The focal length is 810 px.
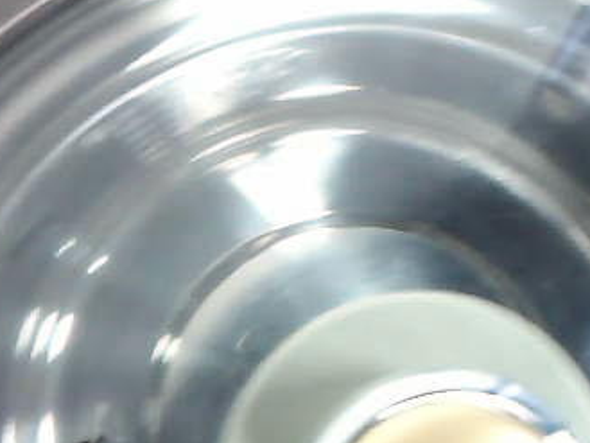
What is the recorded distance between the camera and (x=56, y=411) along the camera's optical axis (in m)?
0.221

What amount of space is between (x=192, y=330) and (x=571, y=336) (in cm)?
11.4

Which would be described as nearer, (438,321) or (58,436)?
(438,321)

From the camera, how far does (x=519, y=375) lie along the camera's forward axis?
13.8 centimetres

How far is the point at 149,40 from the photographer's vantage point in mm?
185

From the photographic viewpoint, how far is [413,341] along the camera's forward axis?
5.22 inches

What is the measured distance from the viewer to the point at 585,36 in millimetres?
187

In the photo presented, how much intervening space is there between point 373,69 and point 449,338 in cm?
9.2

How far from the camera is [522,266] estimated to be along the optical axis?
24.8 cm

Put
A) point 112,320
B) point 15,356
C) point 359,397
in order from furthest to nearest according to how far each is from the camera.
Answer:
point 112,320
point 15,356
point 359,397

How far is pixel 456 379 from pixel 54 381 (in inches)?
5.23

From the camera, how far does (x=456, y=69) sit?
20.4cm

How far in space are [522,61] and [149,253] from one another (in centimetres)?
11.1

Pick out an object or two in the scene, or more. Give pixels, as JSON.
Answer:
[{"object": "glass lid", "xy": [341, 192]}]

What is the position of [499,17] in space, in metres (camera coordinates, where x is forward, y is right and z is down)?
(0.189, 0.048, -0.048)

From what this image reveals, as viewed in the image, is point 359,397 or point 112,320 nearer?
point 359,397

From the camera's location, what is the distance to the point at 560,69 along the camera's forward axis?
196 millimetres

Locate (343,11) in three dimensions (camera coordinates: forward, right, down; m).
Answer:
(0.192, 0.011, -0.049)
